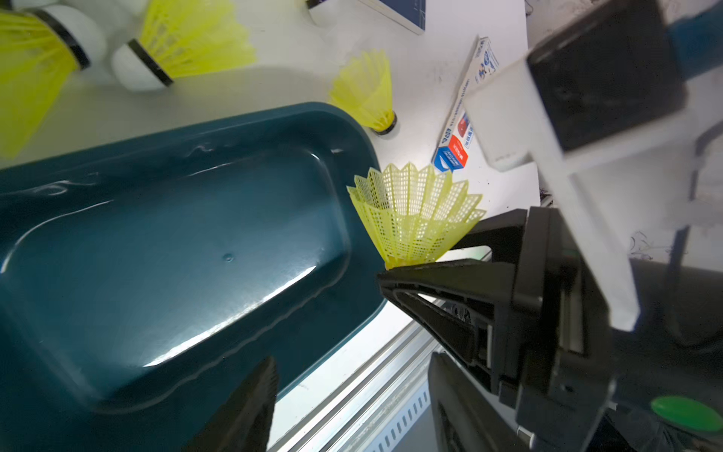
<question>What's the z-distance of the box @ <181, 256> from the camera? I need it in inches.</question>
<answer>Measured from the camera, the box @ <181, 256> is 7.3 in away.</answer>
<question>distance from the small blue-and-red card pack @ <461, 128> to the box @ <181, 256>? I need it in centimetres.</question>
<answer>Measured point to point, the small blue-and-red card pack @ <461, 128> and the box @ <181, 256> are 34.2 cm apart.</answer>
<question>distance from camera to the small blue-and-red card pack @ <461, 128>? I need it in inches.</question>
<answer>Measured from the camera, the small blue-and-red card pack @ <461, 128> is 13.4 in away.</answer>
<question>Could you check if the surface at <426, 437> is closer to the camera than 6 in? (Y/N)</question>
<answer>N</answer>
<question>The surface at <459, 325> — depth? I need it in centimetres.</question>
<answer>The distance between the lens and the surface at <459, 325> is 14.2 cm.</answer>
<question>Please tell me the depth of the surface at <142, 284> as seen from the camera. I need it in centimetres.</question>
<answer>The distance between the lens and the surface at <142, 284> is 17.3 cm.</answer>
